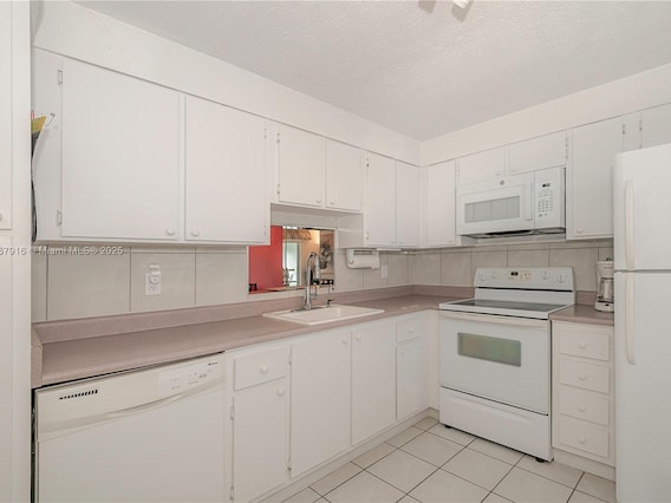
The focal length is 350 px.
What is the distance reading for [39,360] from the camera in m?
1.21

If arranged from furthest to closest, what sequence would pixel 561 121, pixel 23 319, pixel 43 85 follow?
pixel 561 121 > pixel 43 85 > pixel 23 319

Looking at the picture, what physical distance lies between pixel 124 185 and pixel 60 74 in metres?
0.49

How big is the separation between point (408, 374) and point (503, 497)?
929 millimetres

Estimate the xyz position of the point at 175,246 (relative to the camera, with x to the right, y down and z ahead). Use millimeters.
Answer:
(-899, -31, 2006)

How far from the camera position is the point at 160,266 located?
2019mm

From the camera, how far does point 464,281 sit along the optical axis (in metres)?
3.23

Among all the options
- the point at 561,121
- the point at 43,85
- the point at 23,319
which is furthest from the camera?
the point at 561,121

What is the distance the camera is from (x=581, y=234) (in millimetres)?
2269

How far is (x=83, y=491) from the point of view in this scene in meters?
1.28

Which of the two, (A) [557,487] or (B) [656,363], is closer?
(B) [656,363]

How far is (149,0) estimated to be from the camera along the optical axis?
152cm

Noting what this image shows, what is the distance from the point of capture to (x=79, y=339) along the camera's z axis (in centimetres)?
176

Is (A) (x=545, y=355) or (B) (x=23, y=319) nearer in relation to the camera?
(B) (x=23, y=319)

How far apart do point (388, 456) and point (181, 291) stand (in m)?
1.67

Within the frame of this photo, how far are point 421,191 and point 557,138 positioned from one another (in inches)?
45.9

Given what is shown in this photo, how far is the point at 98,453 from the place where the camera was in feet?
4.29

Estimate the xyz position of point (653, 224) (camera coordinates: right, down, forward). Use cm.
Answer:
(145, -12, 152)

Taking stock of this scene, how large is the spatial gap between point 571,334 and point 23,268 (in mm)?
2621

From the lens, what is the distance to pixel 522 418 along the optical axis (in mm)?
2195

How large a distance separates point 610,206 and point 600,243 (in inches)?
16.3

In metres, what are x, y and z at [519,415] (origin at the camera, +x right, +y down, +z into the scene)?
(1.20, 1.06, 2.21)

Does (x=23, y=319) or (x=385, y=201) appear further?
(x=385, y=201)
